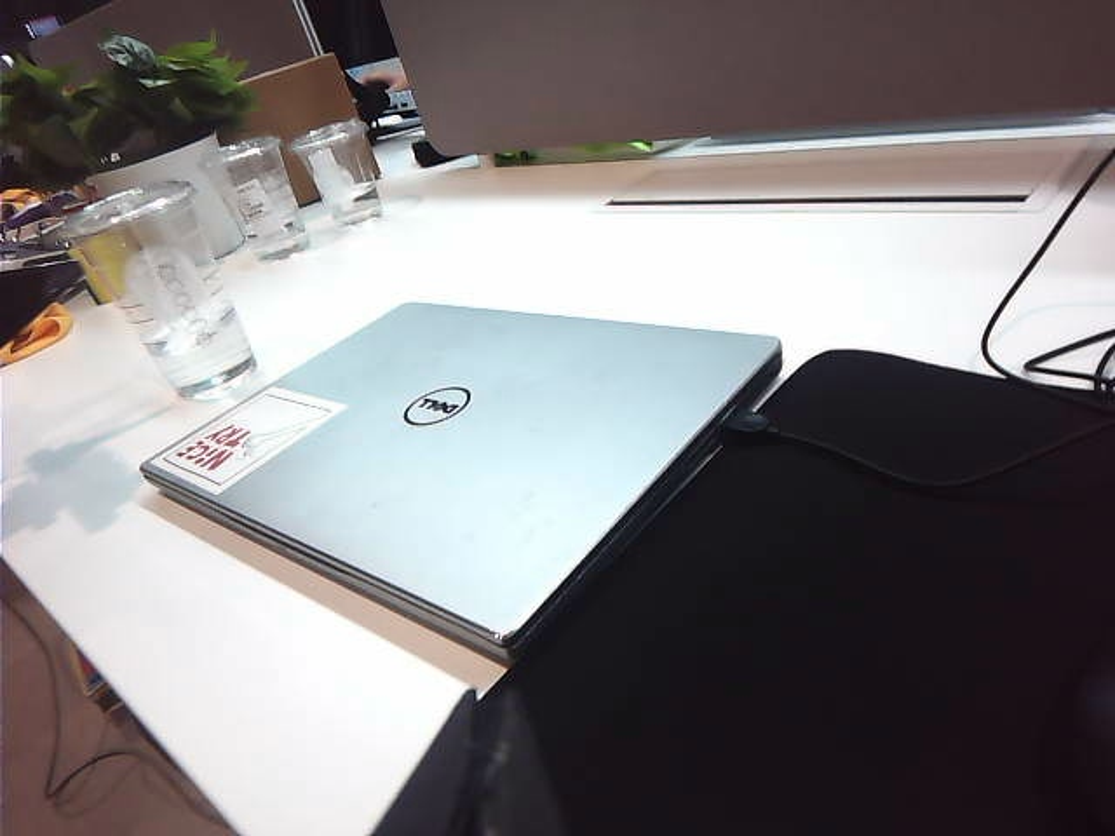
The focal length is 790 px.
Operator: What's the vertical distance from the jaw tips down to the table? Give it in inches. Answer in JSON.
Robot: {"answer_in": 5.7}
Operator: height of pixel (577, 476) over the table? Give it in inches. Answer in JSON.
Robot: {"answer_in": 0.8}
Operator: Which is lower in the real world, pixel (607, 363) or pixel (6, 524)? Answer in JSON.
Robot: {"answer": "pixel (6, 524)"}
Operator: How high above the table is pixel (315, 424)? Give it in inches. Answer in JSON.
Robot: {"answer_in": 0.8}
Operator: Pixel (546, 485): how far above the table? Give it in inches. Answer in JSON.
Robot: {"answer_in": 0.8}
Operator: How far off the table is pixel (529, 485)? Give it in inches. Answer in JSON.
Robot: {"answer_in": 0.8}
